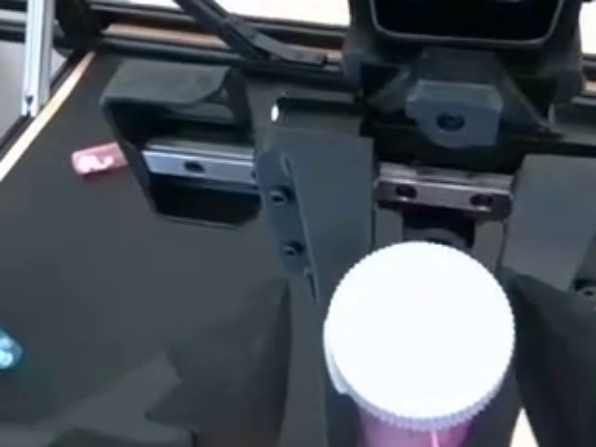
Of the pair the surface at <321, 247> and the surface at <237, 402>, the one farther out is the surface at <321, 247>.
